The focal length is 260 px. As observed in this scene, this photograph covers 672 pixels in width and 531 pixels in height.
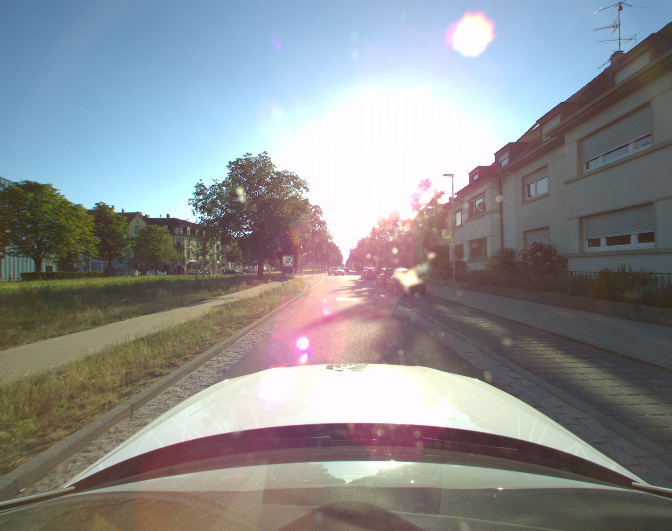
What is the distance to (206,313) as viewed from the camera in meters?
8.94

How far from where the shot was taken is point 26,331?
19.1 ft

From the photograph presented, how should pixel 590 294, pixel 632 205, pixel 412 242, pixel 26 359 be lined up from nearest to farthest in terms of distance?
pixel 26 359, pixel 590 294, pixel 632 205, pixel 412 242

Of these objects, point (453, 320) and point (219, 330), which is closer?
point (219, 330)

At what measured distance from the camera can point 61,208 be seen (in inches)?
1173

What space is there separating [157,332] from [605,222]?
14.4 meters

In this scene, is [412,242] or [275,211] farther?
[412,242]

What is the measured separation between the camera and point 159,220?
3068 inches

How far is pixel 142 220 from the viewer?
74.4 metres

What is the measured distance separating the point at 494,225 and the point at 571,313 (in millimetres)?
10269

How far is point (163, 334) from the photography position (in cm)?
577

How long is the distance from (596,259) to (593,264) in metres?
0.23

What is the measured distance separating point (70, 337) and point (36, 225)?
116 feet

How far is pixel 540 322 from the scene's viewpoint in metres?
6.43

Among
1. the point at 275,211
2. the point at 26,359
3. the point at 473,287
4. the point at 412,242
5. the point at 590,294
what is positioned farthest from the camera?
the point at 412,242

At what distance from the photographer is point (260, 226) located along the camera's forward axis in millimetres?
21472

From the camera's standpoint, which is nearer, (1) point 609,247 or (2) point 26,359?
(2) point 26,359

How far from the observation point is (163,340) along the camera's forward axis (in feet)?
18.0

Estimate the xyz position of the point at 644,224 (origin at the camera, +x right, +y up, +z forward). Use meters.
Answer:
(9.71, 1.26, 7.92)

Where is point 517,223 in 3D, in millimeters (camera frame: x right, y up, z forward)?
(10470, 2414, 14790)

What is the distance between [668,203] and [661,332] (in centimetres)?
470

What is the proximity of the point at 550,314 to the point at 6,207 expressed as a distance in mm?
43468

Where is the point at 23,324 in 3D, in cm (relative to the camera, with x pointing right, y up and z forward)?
(-676, -127, 589)
